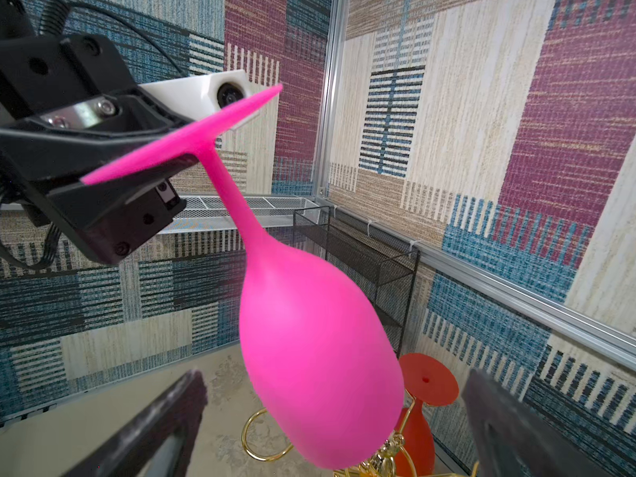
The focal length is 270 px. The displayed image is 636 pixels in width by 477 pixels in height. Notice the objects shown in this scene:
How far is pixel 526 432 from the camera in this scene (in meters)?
0.064

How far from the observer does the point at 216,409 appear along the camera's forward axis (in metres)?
0.606

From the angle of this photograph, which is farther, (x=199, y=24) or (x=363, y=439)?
(x=199, y=24)

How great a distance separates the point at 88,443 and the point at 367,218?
0.701m

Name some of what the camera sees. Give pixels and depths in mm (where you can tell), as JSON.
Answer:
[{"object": "bowl", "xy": [316, 372], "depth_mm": 118}, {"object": "orange glass", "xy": [423, 388]}]

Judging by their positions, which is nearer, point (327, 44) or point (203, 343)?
point (327, 44)

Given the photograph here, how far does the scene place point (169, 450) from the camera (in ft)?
0.276

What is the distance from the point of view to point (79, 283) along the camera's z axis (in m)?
0.603

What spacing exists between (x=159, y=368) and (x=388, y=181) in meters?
0.731

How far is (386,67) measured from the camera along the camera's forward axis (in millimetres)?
609

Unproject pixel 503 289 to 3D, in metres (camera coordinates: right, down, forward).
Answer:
(0.303, 0.077, 0.419)

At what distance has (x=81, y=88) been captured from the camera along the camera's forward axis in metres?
0.142

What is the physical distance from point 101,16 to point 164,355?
71.1cm

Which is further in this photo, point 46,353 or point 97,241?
point 46,353

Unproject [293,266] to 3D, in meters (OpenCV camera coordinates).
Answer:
(-0.011, 0.012, 0.128)

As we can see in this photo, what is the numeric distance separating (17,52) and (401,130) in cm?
58.8

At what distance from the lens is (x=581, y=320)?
342 mm

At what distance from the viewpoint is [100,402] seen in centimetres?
60.4
